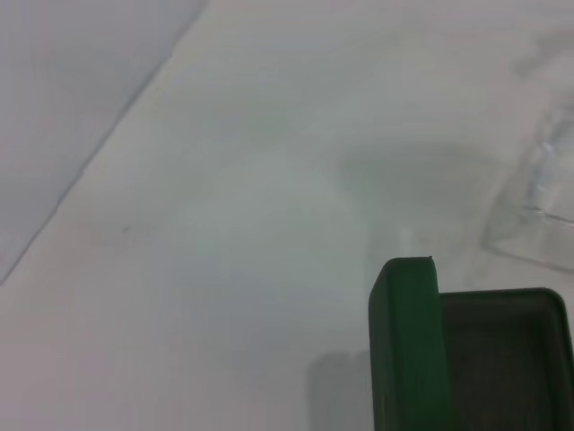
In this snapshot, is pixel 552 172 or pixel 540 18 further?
pixel 540 18

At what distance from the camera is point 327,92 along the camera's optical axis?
0.42m

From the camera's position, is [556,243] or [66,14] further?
[66,14]

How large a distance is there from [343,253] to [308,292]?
3.4 centimetres

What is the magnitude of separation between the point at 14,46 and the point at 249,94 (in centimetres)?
16.8

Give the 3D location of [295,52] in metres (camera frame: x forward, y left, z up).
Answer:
(0.445, -0.012, 0.134)

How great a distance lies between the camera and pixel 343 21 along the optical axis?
0.45 metres

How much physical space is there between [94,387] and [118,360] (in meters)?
0.02

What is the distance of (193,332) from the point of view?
0.35 m

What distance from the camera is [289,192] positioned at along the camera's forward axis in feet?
1.26

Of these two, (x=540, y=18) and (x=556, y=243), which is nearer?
(x=556, y=243)

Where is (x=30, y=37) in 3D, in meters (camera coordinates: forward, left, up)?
(0.367, 0.166, 0.120)

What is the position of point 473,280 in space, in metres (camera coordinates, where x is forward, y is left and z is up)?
(0.325, -0.114, -0.037)

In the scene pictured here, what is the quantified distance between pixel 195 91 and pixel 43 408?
26.0 cm

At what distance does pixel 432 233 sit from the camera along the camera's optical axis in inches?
13.59

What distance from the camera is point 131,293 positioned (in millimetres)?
381

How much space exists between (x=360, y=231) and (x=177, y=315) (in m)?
0.13

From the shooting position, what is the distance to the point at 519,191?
0.34 m

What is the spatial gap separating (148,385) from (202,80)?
24.7 cm

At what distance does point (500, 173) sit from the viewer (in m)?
0.35

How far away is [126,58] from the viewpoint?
44.3 cm
